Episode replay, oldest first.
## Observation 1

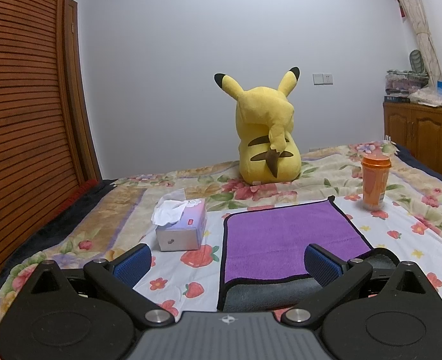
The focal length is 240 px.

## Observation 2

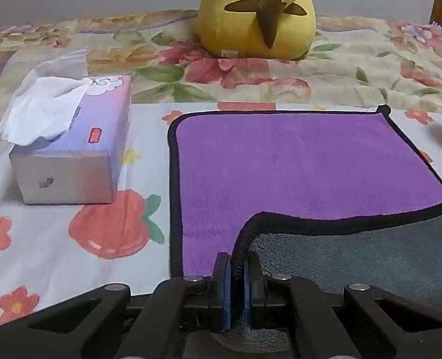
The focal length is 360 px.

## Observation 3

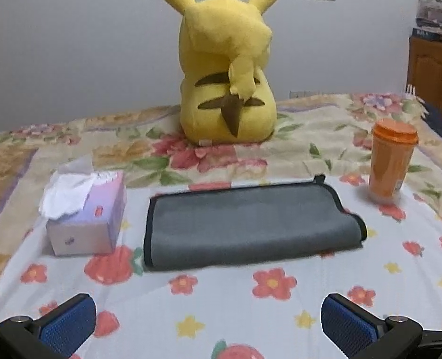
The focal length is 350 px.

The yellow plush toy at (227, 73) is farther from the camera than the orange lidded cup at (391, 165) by 25.6 cm.
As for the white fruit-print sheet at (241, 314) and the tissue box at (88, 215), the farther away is the tissue box.
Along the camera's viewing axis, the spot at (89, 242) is 44.4 cm out.
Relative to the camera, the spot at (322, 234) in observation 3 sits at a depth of 45.1 cm.
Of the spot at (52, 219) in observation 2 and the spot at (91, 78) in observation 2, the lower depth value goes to the spot at (52, 219) in observation 2.
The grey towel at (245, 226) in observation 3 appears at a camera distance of 49.0 cm.
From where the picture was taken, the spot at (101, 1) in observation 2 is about 142.8 cm away.
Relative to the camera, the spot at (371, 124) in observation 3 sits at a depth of 97.7 cm.
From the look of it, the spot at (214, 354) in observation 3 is 31.4 cm from the camera.
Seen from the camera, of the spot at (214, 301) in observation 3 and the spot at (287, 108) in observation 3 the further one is the spot at (287, 108) in observation 3.
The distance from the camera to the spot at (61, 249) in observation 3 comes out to 44.5 cm.
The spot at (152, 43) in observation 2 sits 69.7 cm from the camera.
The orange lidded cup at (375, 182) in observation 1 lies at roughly 49.5 cm from the camera.
